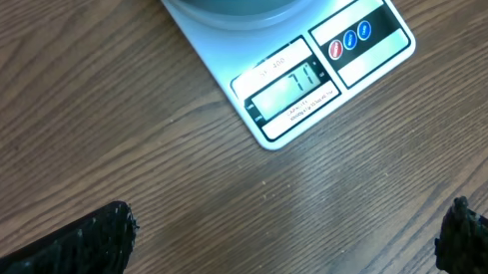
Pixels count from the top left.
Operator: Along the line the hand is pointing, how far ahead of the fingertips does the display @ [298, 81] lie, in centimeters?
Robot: ~16 centimeters
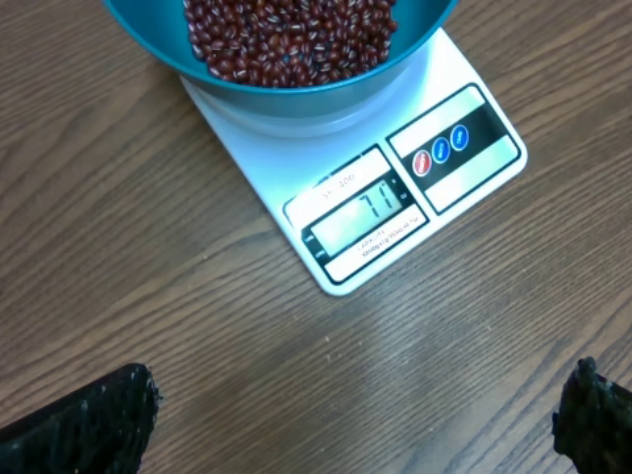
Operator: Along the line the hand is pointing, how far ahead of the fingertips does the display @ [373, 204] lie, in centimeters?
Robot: ~16 centimeters
